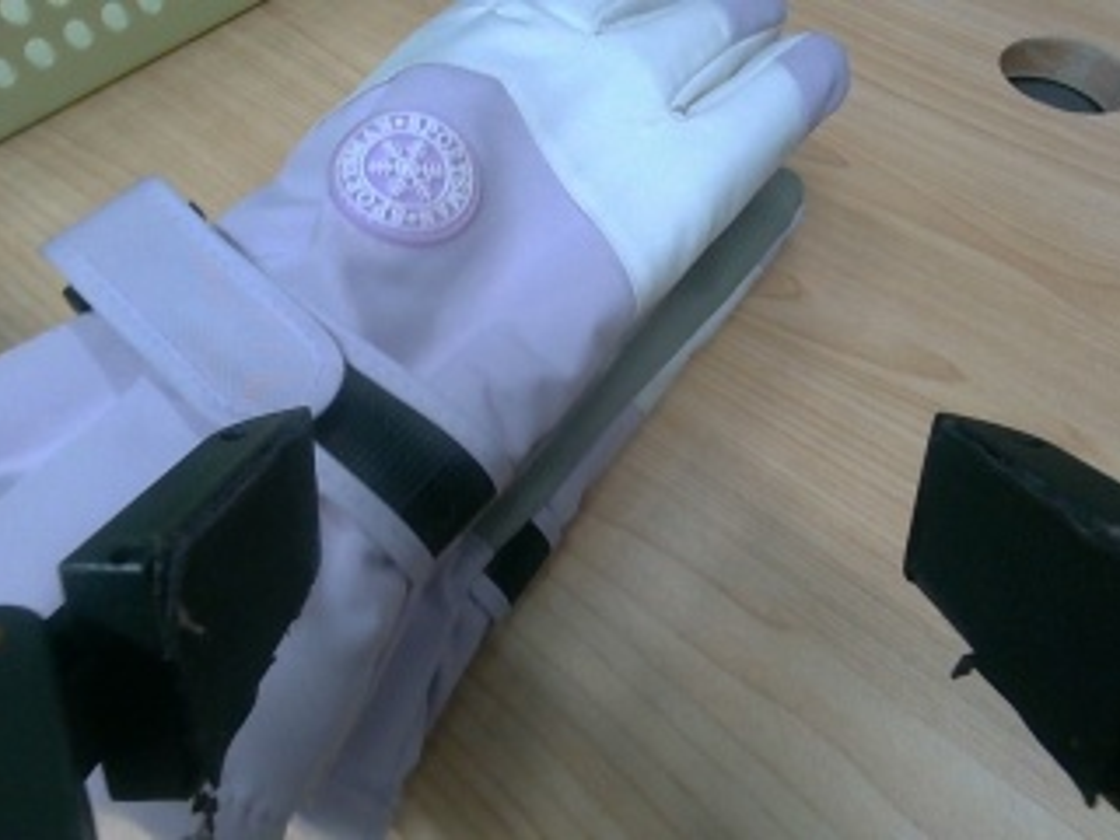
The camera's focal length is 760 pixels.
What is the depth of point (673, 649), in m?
0.175
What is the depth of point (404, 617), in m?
0.116
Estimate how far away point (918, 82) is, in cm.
29.2
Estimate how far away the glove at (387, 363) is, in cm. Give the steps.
Physical span: about 9.2 cm
Edge pixels: (150, 183), (521, 465)
Span in pixels = sqrt((521 - 150)^2 + (465 - 183)^2) = 466 px
Distance = focal length * physical span / span in pixels = 760 * 9.2 / 466 = 15.0 cm
